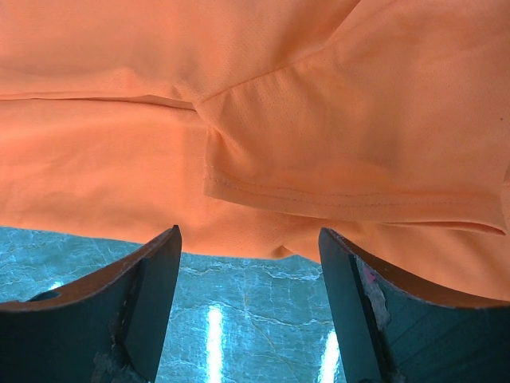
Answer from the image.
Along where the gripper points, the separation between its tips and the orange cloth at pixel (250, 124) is 53 millimeters.
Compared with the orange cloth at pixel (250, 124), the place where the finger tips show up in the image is lower.
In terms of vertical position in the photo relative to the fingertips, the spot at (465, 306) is further down.
